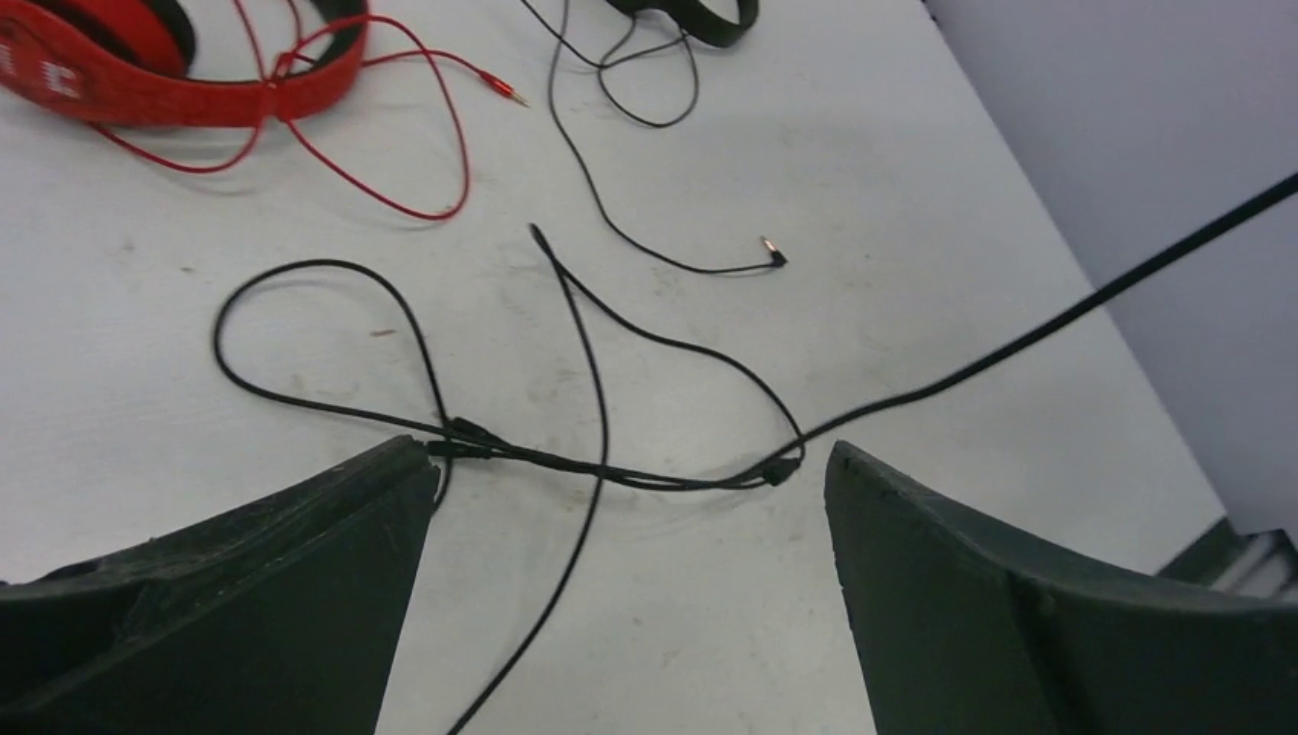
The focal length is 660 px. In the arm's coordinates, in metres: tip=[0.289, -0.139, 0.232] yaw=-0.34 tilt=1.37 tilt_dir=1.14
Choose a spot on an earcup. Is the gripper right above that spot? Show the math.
Earcup: pixel (141, 29)
Spot straight below the gripper: (456, 588)
Error right in the picture ≈ -0.186 m
Error up in the picture ≈ 0.224 m
Picture right, in the arm's axes = (cos(yaw), sin(yaw)) = (cos(-0.34), sin(-0.34)) = (0.943, -0.333)
Picture up, in the arm's axes = (-sin(yaw), cos(yaw)) = (0.333, 0.943)
Move = error right · picture right + error up · picture up = -0.186 · (0.943, -0.333) + 0.224 · (0.333, 0.943) = (-0.101, 0.273) m
New position = tip + move = (0.289, -0.139) + (-0.101, 0.273) = (0.188, 0.134) m
Distance to move = √((-0.101)² + 0.273²) = 0.291 m
Lined up (within 0.02 m)? 0.291 ≥ 0.02, so no
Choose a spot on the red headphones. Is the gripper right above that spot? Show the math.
Red headphones: pixel (97, 54)
Spot straight below the gripper: (456, 588)
Error right in the picture ≈ -0.197 m
Error up in the picture ≈ 0.203 m
Picture right, in the arm's axes = (cos(yaw), sin(yaw)) = (cos(-0.34), sin(-0.34)) = (0.943, -0.333)
Picture up, in the arm's axes = (-sin(yaw), cos(yaw)) = (0.333, 0.943)
Move = error right · picture right + error up · picture up = -0.197 · (0.943, -0.333) + 0.203 · (0.333, 0.943) = (-0.118, 0.257) m
New position = tip + move = (0.289, -0.139) + (-0.118, 0.257) = (0.171, 0.118) m
Distance to move = √((-0.118)² + 0.257²) = 0.283 m
Lined up (within 0.02 m)? 0.283 ≥ 0.02, so no
